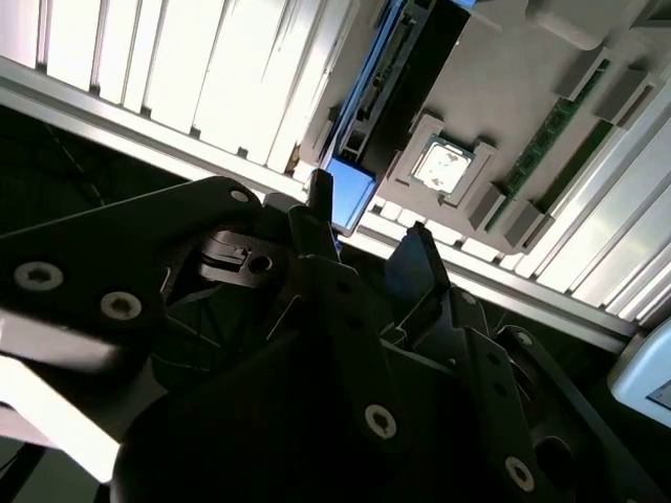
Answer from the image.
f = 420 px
What is the distance between the camera and the spot near (404,73)? Round it. Don't use digits.
sixteen centimetres
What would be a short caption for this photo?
Robot gripper above a mock computer assembly board
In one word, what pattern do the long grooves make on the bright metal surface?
Stripes
Judging from the image, how far is the spot at (373,29) from the spot at (62,85)? Round it. Don't use digits.
twenty-four centimetres
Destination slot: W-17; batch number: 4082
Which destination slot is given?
Slot W-17
distance the spot near (404,73) and the spot at (654,55)
Round it. Don't use digits.
twenty-three centimetres
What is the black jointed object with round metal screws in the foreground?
It is the robot's gripper.
Could you check if the spot at (373,29) is closer to the camera than 10 centimetres? Reply YES or NO.
NO
